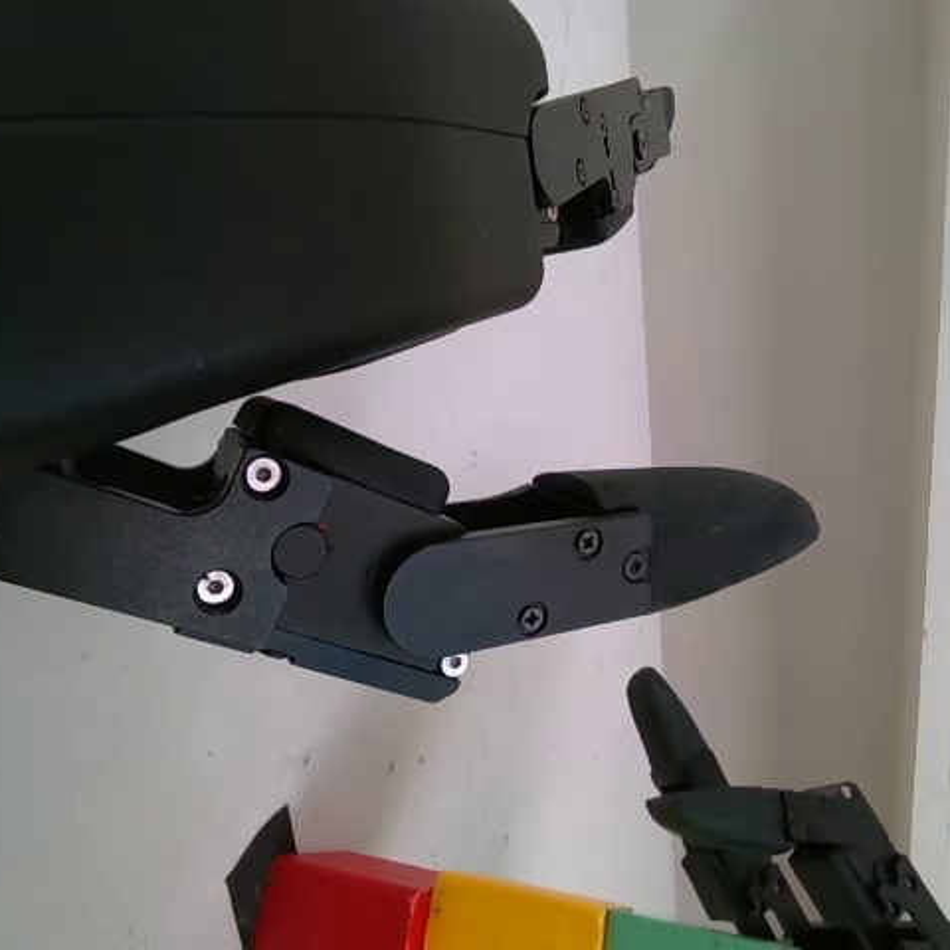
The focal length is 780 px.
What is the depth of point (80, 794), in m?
0.166
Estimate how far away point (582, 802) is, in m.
0.435
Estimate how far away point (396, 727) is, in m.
0.276
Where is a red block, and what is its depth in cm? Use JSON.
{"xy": [329, 901], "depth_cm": 21.1}
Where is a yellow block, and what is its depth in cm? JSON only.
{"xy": [479, 911], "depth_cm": 20.7}
